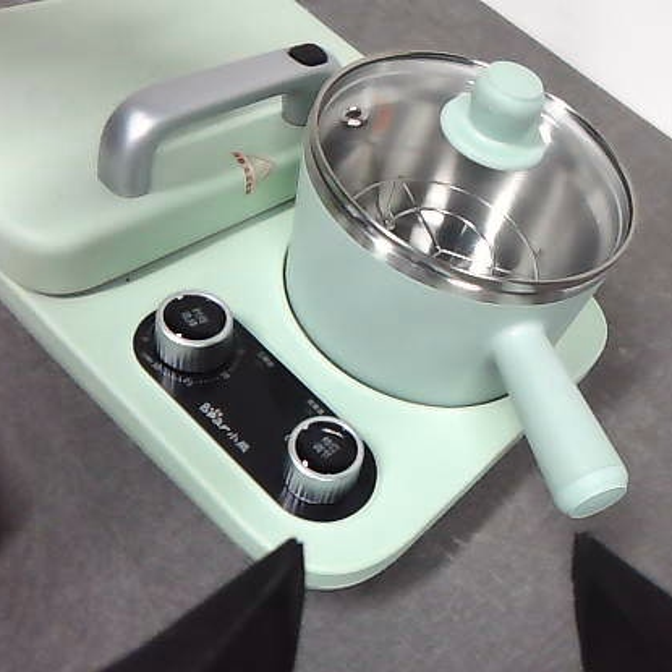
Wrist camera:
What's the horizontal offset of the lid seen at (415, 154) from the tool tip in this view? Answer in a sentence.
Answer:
To line the gripper up with the lid seen at (415, 154), it needs to move 1.1 centimeters to the left.
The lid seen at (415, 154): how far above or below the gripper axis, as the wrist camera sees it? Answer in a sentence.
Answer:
In tool coordinates, the vertical delta from the gripper's pointing axis to the lid seen at (415, 154) is 4.7 centimeters up.
